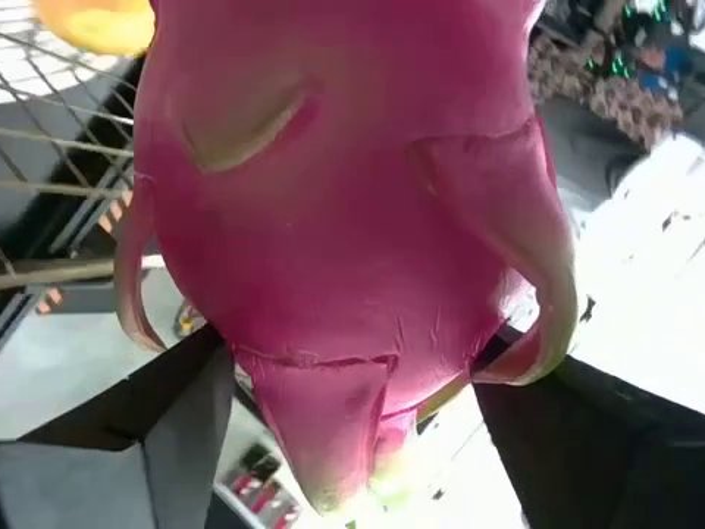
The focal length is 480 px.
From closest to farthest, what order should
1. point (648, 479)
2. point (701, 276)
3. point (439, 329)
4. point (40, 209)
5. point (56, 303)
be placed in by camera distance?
point (648, 479), point (439, 329), point (40, 209), point (56, 303), point (701, 276)

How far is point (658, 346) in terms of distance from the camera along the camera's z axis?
2504 millimetres

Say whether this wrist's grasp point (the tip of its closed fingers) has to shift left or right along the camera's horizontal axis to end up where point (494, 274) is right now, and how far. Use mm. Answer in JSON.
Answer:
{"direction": "right", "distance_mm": 21}

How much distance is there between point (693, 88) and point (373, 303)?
10.419ft

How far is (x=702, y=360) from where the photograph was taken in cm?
241.6

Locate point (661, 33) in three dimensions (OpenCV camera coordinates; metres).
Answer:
(1.661, -1.247, 2.663)

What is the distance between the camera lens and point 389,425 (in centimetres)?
9.9

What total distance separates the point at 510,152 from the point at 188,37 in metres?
0.053

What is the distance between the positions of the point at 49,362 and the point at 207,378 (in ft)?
6.829

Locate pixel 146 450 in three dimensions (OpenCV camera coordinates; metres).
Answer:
(-0.027, 0.024, 0.060)

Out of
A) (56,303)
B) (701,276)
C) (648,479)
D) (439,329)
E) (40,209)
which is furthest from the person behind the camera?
(701,276)

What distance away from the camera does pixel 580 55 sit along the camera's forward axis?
2.814m

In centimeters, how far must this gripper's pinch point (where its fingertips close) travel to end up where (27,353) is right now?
193.1

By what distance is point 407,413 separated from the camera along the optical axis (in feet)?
0.321

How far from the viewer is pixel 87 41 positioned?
186 millimetres

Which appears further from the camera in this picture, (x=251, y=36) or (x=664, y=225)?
(x=664, y=225)

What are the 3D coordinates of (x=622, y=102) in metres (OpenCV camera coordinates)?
(1.483, -0.897, 2.721)

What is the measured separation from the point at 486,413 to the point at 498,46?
6.8 cm

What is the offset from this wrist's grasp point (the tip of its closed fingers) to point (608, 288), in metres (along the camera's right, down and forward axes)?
(1.351, 0.110, 2.517)

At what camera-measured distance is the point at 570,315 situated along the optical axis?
3.10 inches

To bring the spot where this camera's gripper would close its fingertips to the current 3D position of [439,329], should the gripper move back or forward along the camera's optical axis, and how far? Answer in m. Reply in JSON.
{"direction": "back", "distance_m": 0.023}

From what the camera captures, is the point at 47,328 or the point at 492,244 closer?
the point at 492,244

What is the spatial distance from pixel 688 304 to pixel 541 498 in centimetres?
288.7

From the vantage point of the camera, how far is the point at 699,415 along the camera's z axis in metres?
0.067

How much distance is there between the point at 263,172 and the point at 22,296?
28.5 cm

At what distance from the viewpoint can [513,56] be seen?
0.071 m

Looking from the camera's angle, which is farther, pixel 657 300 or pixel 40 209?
pixel 657 300
